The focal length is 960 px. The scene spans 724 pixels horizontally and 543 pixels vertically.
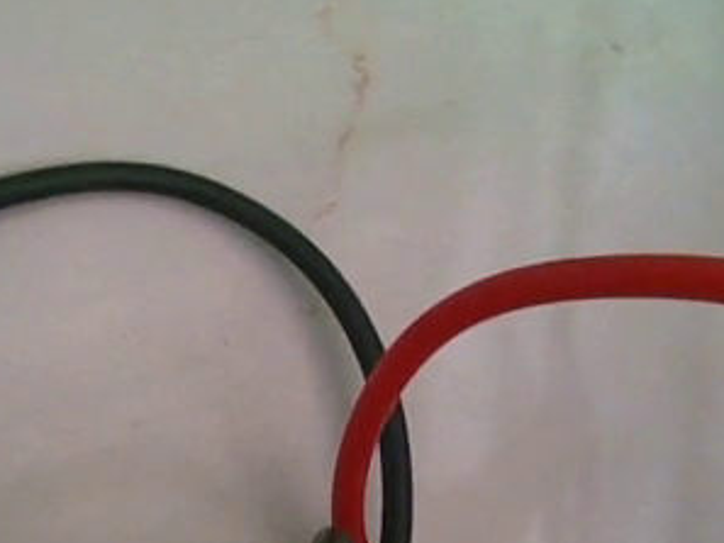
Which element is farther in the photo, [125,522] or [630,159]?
[630,159]

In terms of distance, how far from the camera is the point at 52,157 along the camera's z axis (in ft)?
0.326

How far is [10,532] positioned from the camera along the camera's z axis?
0.086 meters

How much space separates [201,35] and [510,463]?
61 millimetres

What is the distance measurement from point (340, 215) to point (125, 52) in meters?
0.029

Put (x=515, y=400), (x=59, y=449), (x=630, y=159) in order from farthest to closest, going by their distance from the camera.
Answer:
(x=630, y=159)
(x=515, y=400)
(x=59, y=449)

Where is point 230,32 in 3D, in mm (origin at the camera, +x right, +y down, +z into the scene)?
(-15, -27, 113)

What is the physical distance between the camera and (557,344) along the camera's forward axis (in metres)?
0.120

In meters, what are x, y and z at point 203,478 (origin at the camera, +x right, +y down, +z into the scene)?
(-0.016, 0.021, 0.095)

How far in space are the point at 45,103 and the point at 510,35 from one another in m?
0.063

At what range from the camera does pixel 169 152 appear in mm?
105

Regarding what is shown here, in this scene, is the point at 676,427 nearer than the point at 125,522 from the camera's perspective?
No

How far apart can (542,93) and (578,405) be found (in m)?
0.042

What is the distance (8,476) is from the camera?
0.087 m

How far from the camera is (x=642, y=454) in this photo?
0.120 metres

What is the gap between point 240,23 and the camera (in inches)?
4.51

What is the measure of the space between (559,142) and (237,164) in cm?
4.6

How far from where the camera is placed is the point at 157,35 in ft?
0.358

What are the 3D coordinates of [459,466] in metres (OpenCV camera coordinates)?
(0.011, 0.022, 0.108)

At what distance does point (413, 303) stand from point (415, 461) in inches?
0.73

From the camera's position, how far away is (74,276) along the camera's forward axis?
0.096 m

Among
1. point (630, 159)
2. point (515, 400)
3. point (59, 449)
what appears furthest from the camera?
point (630, 159)
